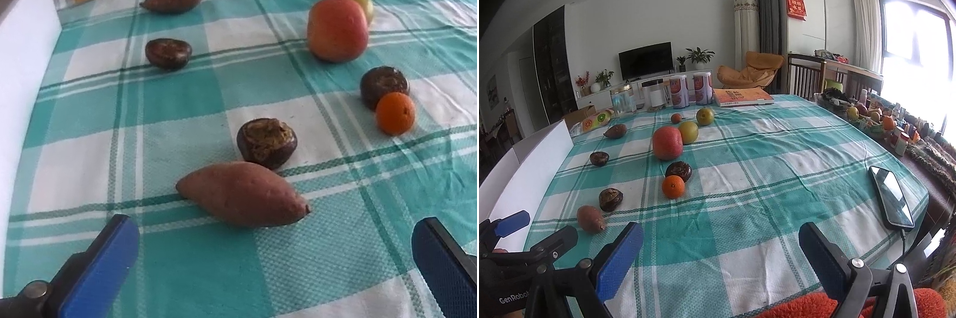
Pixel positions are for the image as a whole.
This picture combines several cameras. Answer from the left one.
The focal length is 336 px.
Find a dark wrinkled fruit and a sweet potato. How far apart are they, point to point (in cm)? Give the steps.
Dark wrinkled fruit: at (267, 143), depth ≈ 23.2 cm
Sweet potato: at (245, 196), depth ≈ 19.0 cm
Offset across the image ≈ 3.1 cm
Depth offset = 23.2 − 19.0 = 4.2 cm
Total distance = √(offset across the image² + depth offset²) = √(3.1² + 4.2²) = 5.2 cm
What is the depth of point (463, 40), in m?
0.393
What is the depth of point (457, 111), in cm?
28.9
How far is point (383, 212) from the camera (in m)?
0.213
